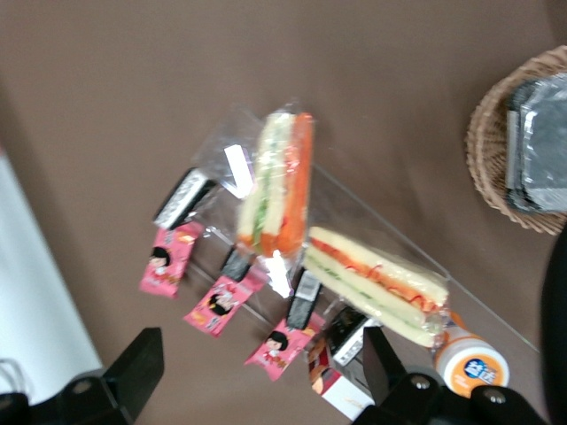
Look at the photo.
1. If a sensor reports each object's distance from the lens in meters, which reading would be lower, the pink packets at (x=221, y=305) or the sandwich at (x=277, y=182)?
The sandwich.
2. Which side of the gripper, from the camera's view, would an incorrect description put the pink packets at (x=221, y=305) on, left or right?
Right.
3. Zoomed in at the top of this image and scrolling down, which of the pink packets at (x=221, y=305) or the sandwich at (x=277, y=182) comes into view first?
The sandwich.
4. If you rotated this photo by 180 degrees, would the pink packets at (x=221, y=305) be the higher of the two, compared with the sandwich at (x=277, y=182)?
Yes.
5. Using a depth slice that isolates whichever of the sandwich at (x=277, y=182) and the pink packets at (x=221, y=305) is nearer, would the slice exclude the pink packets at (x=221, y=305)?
Yes.
